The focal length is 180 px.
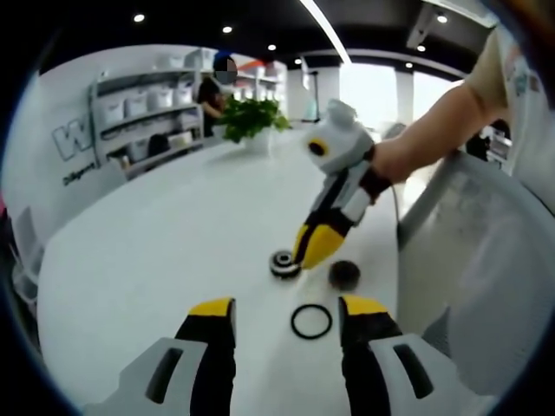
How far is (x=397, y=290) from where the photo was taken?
19.5 centimetres

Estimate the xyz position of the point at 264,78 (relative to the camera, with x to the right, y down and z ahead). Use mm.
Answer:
(-391, -2844, 3125)

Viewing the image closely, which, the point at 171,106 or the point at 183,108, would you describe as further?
the point at 183,108

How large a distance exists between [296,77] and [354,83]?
5.430 feet

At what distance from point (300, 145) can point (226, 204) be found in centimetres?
73.8

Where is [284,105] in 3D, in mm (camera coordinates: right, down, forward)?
(39, -2941, 4421)

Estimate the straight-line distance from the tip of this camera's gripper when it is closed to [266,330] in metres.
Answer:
0.092

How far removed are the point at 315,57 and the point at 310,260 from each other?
6078 mm

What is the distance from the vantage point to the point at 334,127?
18.8 cm

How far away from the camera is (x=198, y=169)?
2.432ft

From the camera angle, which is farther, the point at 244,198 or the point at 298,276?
the point at 244,198

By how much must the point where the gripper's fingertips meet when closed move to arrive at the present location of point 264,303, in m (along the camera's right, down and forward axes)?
(-0.026, 0.051, 0.087)

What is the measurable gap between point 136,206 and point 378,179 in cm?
66.0

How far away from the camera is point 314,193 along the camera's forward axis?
0.447 metres

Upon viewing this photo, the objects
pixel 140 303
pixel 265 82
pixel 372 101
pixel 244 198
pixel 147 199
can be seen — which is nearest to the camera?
pixel 140 303

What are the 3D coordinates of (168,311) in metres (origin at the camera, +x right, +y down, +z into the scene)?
(-0.151, 0.130, 0.183)

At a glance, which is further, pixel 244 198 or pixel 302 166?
pixel 302 166

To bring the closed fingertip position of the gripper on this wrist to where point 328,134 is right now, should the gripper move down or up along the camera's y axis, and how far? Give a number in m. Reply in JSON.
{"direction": "up", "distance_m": 0.147}

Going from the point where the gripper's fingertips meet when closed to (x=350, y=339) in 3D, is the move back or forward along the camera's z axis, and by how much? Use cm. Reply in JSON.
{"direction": "back", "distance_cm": 5.0}

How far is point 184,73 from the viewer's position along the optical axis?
1.667 m

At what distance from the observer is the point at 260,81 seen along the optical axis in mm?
3288

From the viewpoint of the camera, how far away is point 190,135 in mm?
2260

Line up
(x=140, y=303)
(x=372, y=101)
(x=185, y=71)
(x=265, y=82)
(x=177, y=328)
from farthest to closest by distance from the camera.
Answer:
1. (x=372, y=101)
2. (x=265, y=82)
3. (x=185, y=71)
4. (x=140, y=303)
5. (x=177, y=328)

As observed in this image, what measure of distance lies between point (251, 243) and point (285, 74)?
17.956 feet

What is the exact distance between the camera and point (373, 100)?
3.957m

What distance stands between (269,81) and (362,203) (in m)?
4.415

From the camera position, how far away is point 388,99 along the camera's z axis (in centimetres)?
375.2
